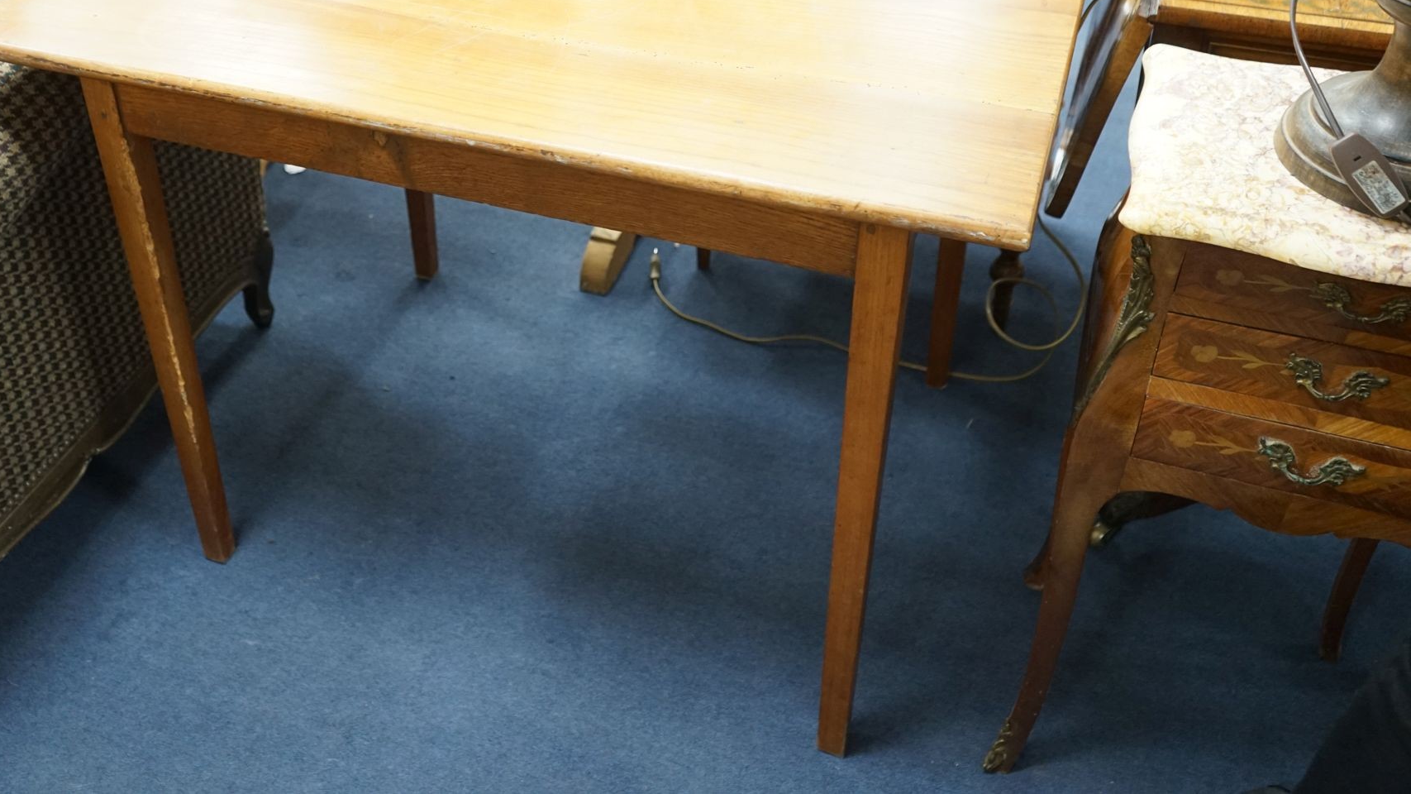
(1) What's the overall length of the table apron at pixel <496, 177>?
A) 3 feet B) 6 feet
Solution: A
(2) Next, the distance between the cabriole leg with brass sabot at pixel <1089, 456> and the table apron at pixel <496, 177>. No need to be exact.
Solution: 2 feet
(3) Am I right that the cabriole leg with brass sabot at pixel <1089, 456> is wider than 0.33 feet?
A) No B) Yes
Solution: A
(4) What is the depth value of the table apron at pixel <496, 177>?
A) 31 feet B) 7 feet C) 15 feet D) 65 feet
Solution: B
